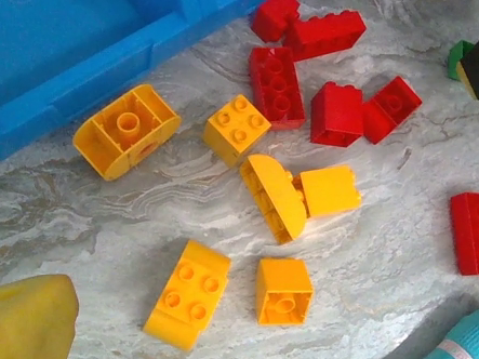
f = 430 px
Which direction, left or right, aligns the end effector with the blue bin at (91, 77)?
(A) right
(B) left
B
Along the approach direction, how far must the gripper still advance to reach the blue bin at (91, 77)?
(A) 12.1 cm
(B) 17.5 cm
B
